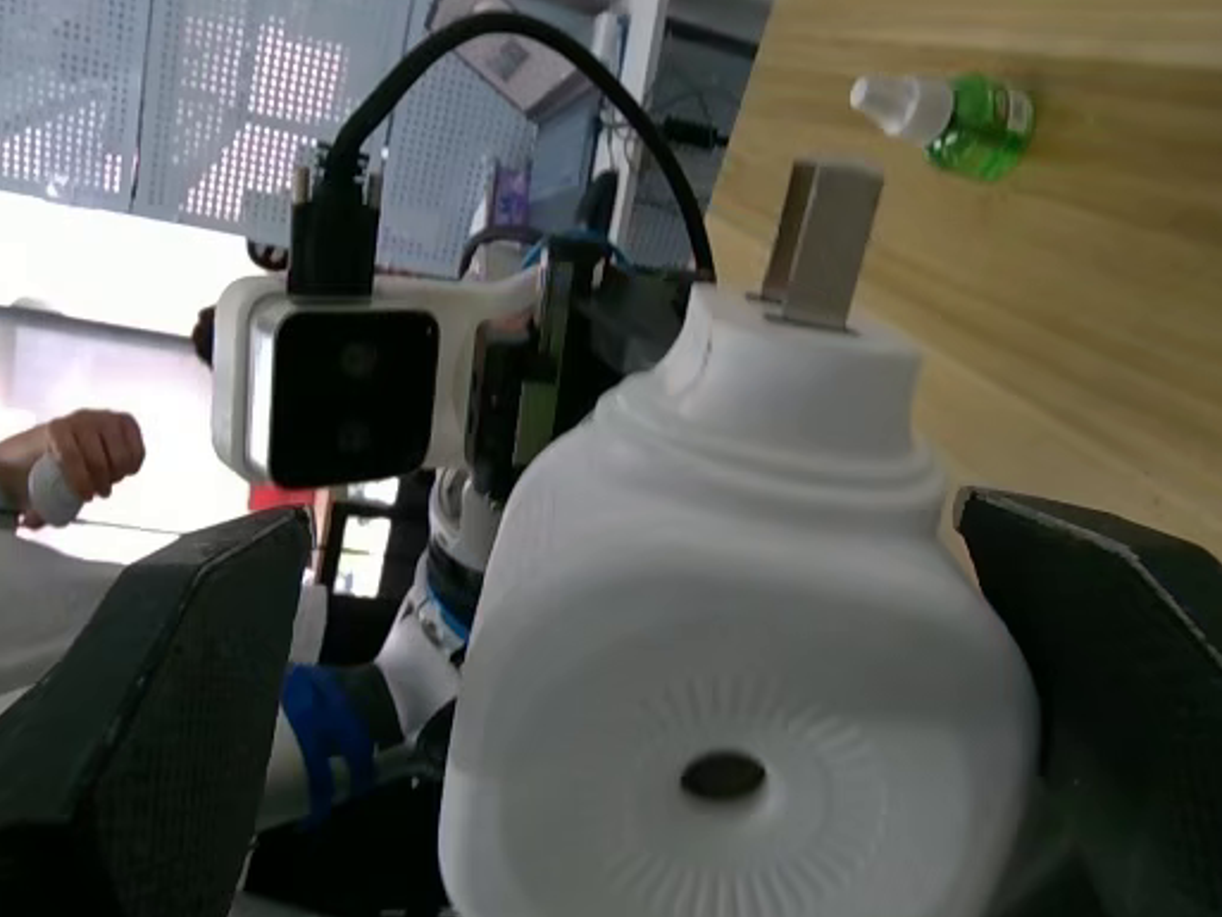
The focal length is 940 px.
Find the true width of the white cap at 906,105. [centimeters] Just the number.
2.5

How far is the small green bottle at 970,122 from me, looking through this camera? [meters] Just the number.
0.401

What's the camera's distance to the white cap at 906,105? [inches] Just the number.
15.7

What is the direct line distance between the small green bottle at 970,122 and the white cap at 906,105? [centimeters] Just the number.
2.9

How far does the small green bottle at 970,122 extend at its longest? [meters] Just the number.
0.079

